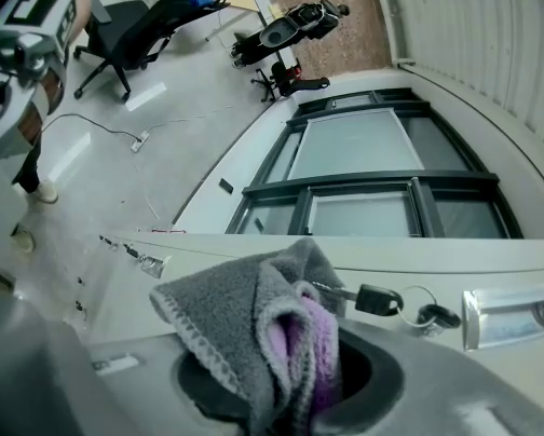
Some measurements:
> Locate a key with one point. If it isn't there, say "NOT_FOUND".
[380, 302]
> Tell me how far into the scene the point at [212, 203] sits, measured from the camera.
The point at [212, 203] sits about 4.5 ft away.
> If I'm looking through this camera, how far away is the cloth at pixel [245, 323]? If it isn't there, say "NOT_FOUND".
Its depth is about 0.2 ft.
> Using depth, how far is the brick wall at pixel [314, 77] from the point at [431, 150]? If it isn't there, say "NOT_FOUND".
NOT_FOUND
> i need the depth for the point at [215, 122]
Around 6.0 ft.
